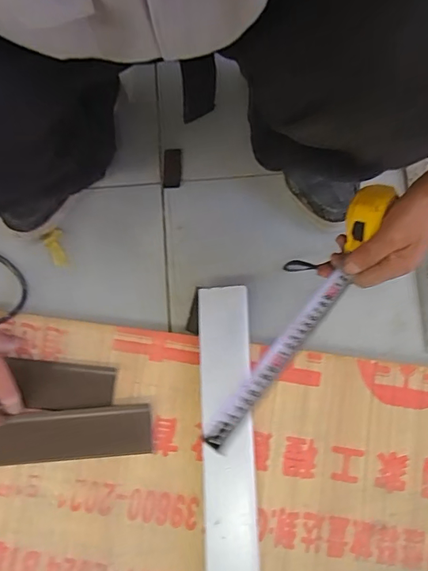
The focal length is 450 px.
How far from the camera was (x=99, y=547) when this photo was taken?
0.49 m

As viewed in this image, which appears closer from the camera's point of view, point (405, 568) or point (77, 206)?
point (405, 568)

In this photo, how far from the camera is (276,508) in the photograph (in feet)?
1.58

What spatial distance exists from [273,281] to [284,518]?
0.963ft

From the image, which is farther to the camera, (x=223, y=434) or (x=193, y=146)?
(x=193, y=146)

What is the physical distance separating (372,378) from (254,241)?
234mm

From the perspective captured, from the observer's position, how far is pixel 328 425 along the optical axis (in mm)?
506

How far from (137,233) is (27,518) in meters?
0.38

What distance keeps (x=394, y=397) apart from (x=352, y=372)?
0.06m

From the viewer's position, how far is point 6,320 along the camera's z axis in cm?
58.9

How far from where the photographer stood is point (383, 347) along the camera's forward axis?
0.53 m

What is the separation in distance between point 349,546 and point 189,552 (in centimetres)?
18.7

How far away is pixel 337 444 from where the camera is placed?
19.61 inches

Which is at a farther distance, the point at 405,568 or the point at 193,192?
the point at 193,192

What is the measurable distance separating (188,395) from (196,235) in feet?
0.69

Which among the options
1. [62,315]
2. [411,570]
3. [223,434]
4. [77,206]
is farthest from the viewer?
[77,206]

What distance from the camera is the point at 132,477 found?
0.52m

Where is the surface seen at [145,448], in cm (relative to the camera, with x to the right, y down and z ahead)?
(-8.3, 19.7, 52.7)

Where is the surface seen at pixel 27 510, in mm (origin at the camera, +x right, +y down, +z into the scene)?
(-220, 265, 518)

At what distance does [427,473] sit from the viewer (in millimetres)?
473

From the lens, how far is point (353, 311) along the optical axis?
0.56 metres

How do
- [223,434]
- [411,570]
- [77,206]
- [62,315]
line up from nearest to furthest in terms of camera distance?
1. [223,434]
2. [411,570]
3. [62,315]
4. [77,206]

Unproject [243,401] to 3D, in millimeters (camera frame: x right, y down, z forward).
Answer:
(27, 104, 387)
